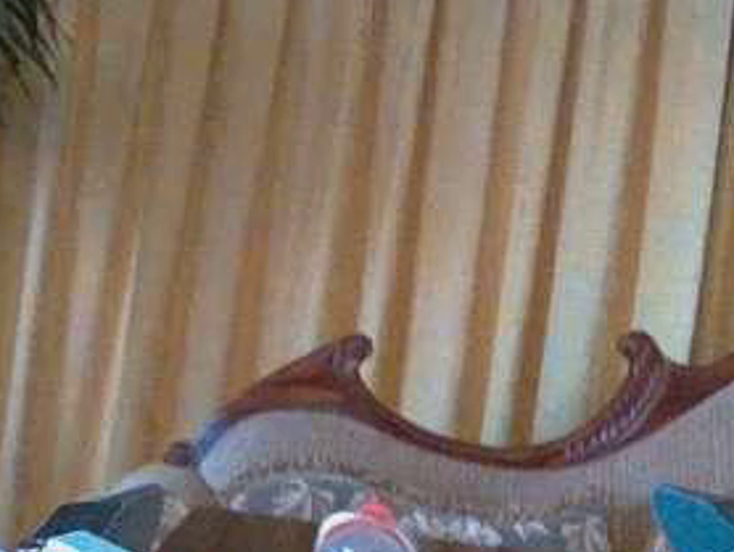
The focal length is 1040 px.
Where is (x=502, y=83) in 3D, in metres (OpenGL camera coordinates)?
(0.341, 0.486, -2.615)

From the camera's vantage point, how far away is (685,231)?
2.564 m

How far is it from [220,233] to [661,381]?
3.758ft

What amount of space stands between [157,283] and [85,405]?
14.24 inches

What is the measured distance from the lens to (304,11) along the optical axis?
2.623 metres

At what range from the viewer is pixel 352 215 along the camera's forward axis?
2.619 metres

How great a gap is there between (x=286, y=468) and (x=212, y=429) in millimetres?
254

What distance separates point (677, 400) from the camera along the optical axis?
6.847ft

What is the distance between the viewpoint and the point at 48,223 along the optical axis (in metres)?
2.632

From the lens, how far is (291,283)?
262.2 cm

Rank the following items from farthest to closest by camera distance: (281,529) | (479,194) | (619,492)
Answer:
(479,194)
(619,492)
(281,529)

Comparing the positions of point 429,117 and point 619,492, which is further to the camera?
point 429,117

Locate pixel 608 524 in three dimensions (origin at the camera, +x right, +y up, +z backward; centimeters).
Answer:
(43.4, -44.5, -187.8)

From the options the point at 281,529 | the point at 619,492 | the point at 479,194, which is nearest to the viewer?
the point at 281,529

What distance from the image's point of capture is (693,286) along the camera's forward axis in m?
2.547

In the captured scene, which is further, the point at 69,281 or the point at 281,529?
the point at 69,281

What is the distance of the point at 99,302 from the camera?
2643 millimetres

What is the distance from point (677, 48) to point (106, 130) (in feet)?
4.760

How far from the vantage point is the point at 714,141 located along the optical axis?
255.8 cm

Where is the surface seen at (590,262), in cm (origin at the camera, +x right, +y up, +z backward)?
(55.6, 3.5, -260.6)

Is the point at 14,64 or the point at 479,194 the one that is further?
the point at 479,194

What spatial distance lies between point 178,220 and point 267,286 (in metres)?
0.282

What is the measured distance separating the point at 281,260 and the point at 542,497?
38.83 inches
